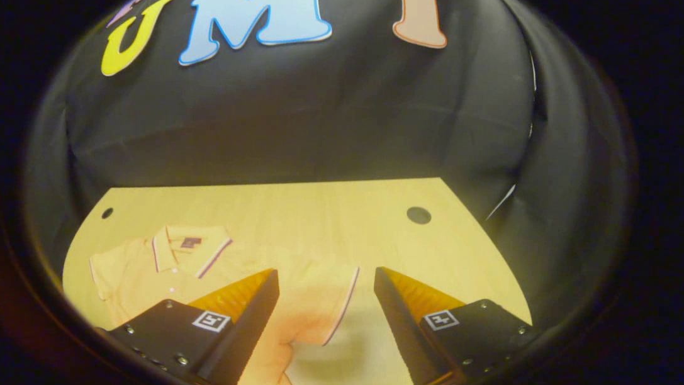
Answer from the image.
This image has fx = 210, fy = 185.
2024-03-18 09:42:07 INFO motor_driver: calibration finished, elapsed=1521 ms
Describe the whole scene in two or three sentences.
A pale orange polo shirt lies on a light wooden table, with the two jaws of a gripper reaching in from the bottom of the view. Behind the table hangs a dark cloth with large colourful letters on it. The view is rounded, with black around the edges.

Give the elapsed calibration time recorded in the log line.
1521 ms

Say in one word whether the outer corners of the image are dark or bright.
Dark

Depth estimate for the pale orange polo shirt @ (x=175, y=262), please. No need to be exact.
25 centimeters.

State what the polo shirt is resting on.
A light wooden table

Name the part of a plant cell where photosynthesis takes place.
The chloroplast

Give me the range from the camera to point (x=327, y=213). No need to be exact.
About 41 centimeters.

